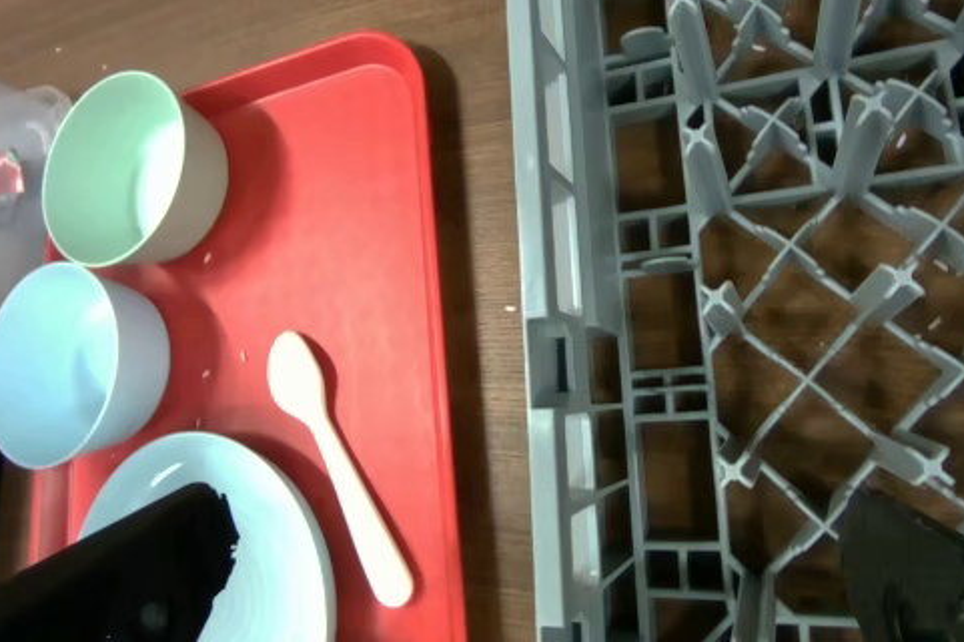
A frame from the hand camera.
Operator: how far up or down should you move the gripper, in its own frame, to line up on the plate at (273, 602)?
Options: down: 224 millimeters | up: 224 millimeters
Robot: down: 224 millimeters
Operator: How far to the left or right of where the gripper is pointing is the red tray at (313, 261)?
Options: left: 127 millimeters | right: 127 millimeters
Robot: left: 127 millimeters
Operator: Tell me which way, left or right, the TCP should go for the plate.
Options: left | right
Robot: left
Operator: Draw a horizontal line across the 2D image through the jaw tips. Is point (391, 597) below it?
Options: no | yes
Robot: yes
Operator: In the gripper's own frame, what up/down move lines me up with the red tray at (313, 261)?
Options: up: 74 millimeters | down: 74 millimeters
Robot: down: 74 millimeters
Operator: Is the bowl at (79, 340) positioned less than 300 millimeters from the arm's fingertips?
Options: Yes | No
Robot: No
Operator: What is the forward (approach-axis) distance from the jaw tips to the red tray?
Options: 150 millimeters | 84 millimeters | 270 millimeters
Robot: 270 millimeters
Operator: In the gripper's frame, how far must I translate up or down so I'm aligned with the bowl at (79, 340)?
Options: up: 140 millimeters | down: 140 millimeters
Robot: down: 140 millimeters
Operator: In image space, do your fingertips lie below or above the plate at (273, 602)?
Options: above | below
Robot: above
